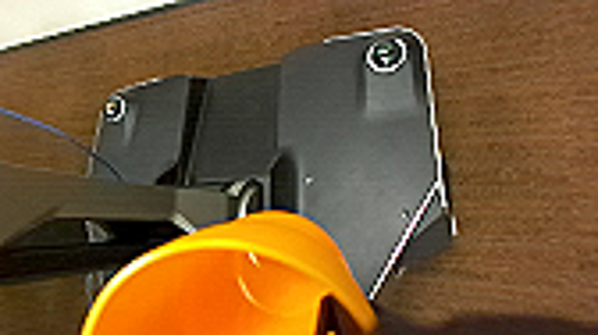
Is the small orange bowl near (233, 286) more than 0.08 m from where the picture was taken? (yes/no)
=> Yes
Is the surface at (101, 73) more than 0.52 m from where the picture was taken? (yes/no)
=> Yes
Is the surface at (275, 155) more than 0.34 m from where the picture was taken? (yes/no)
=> Yes
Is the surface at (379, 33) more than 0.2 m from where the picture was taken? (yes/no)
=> Yes
